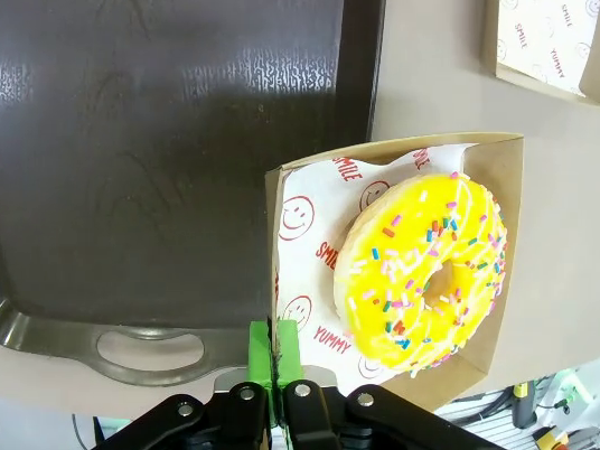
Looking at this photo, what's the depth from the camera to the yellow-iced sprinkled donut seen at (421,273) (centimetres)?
16.6 cm
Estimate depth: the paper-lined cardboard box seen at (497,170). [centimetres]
18.8 cm
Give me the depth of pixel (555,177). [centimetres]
31.9 cm
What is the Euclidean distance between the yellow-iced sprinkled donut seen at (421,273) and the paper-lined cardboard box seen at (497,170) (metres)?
0.071 m
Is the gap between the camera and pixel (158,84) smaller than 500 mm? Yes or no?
yes
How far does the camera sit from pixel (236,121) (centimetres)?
24.7 cm
